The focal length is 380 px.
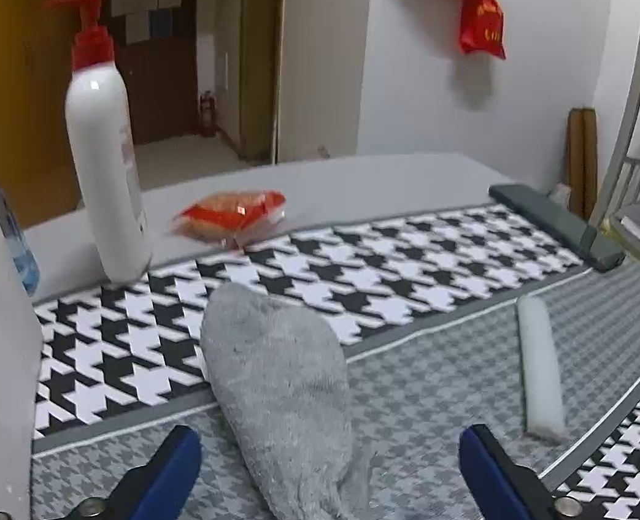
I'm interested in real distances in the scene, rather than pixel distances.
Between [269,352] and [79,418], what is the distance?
0.355 feet

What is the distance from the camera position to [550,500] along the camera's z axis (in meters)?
0.06

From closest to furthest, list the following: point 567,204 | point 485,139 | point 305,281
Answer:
point 305,281 < point 485,139 < point 567,204

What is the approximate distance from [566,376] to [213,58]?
3.75 metres

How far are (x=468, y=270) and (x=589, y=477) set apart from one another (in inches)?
6.79

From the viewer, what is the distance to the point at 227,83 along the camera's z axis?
2800 mm

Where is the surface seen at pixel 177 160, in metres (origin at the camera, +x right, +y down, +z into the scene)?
(-1.108, -0.812, 2.775)

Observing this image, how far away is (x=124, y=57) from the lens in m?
2.76

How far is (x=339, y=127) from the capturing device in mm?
1393

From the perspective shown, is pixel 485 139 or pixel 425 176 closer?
pixel 425 176

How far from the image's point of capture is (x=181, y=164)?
2706 millimetres

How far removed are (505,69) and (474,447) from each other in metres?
1.73

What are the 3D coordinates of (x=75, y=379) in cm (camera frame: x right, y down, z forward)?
(-13.5, 5.9, 16.8)

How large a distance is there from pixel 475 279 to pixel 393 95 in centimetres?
116.9

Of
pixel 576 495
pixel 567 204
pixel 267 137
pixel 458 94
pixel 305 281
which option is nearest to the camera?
pixel 576 495

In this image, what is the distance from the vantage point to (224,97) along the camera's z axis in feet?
9.62

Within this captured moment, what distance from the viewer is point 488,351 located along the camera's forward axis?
0.654 feet

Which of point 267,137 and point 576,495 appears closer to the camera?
point 576,495

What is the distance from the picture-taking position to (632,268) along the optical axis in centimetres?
30.4

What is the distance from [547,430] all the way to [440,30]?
1423 mm

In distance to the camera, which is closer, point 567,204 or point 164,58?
point 567,204

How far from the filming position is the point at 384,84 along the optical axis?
1.22m

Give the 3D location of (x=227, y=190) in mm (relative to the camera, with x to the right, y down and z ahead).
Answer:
(-91, -71, 368)
